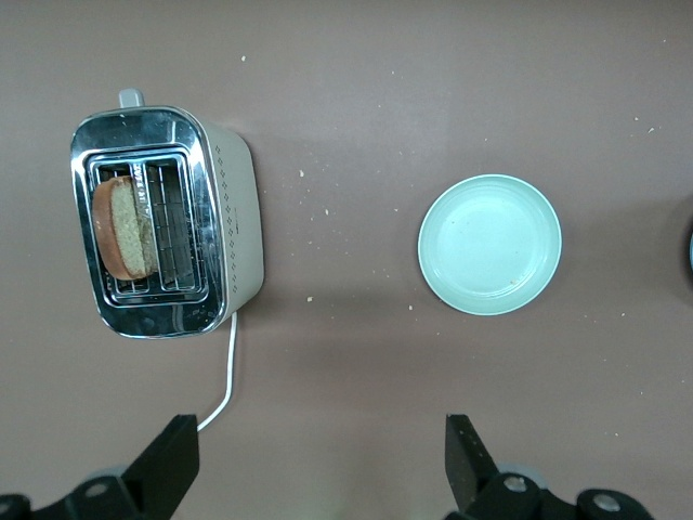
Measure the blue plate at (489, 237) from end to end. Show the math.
Actual size ≈ 19.8 cm
Opposite edges: (418, 244), (561, 244)
Size in pixels = 561 - 418 = 143 px
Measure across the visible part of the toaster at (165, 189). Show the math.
Actual size ≈ 24.2 cm
Opposite edges: (153, 106), (186, 334)
Size in pixels = √((186 - 153)² + (334 - 106)²) = 230 px
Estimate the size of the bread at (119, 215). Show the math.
Actual size ≈ 10.1 cm
Opposite edges: (112, 179), (133, 278)
Size in pixels = √((133 - 112)² + (278 - 179)²) = 101 px
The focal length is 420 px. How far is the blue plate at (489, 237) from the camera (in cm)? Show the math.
Depth = focal length × actual size / size in pixels = 420 × 19.8 / 143 = 58.2 cm
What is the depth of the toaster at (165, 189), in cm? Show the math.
Depth = focal length × actual size / size in pixels = 420 × 24.2 / 230 = 44.2 cm
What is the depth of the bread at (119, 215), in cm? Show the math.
Depth = focal length × actual size / size in pixels = 420 × 10.1 / 101 = 42.0 cm
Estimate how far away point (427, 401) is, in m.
0.651
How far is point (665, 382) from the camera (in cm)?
62.5
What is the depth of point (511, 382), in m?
0.638
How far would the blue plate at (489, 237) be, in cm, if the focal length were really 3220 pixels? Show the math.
Depth = focal length × actual size / size in pixels = 3220 × 19.8 / 143 = 445.8 cm
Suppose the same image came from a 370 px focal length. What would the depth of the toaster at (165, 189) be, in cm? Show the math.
Depth = focal length × actual size / size in pixels = 370 × 24.2 / 230 = 38.9 cm
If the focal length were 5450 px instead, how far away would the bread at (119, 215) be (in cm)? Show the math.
Depth = focal length × actual size / size in pixels = 5450 × 10.1 / 101 = 545.0 cm
